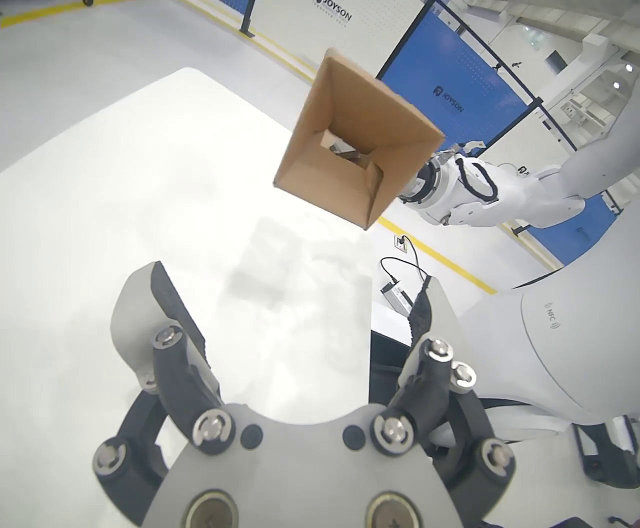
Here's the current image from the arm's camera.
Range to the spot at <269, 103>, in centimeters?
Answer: 188 cm
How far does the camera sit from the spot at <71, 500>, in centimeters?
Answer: 17 cm
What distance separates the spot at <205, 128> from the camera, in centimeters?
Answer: 48 cm
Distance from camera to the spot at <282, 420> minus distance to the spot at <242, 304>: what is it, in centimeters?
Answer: -5 cm
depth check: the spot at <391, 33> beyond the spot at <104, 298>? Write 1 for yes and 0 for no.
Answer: 1
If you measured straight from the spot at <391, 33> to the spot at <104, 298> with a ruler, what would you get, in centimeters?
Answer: 309 cm
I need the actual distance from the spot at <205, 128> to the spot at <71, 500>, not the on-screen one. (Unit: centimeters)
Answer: 58 cm
